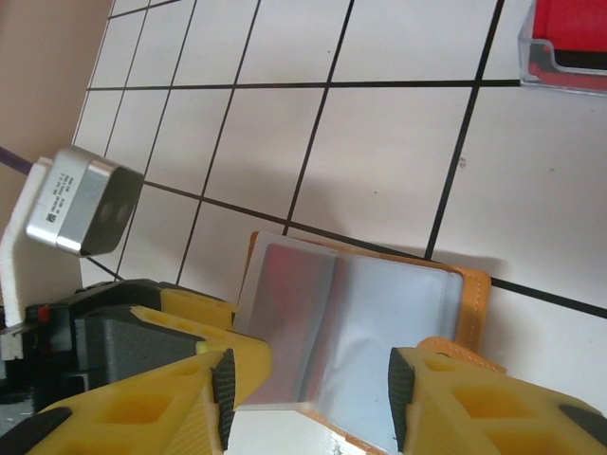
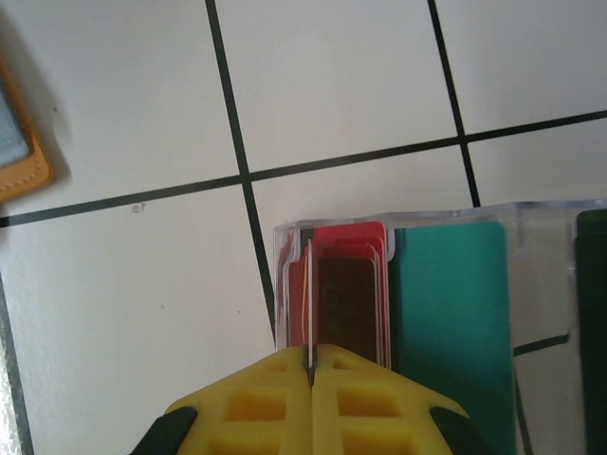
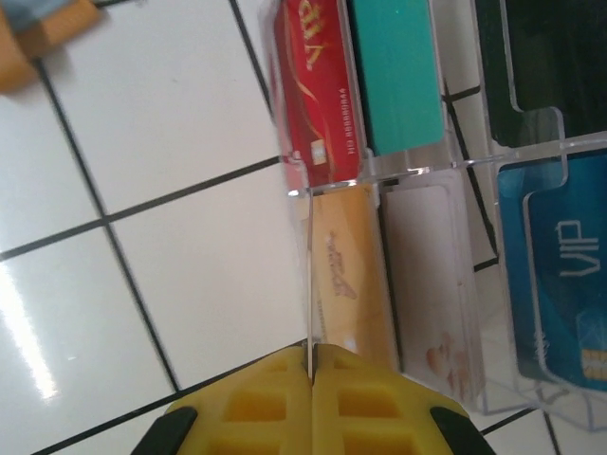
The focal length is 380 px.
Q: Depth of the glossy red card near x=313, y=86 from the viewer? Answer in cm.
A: The depth is 16.6 cm.
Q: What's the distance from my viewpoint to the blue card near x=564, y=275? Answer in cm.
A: 13.5 cm from the camera.
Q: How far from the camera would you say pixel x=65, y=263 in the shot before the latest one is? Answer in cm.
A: That's 14.4 cm.
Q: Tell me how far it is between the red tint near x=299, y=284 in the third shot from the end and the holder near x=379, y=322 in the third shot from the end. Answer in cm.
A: Approximately 4.7 cm.
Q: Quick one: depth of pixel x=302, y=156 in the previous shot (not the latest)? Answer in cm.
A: Pixel x=302, y=156 in the previous shot (not the latest) sits about 15.9 cm away.
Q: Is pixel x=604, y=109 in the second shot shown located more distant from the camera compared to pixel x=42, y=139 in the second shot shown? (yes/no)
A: yes
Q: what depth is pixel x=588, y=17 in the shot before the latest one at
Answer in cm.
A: About 18.3 cm.
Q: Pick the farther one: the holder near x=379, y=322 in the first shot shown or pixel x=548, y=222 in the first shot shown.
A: It's the holder near x=379, y=322 in the first shot shown.
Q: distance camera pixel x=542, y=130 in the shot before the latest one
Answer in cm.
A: About 17.6 cm.
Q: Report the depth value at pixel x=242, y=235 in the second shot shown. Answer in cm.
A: 15.4 cm.
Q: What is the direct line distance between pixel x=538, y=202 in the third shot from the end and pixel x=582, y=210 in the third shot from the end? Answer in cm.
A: It comes to 1.7 cm.
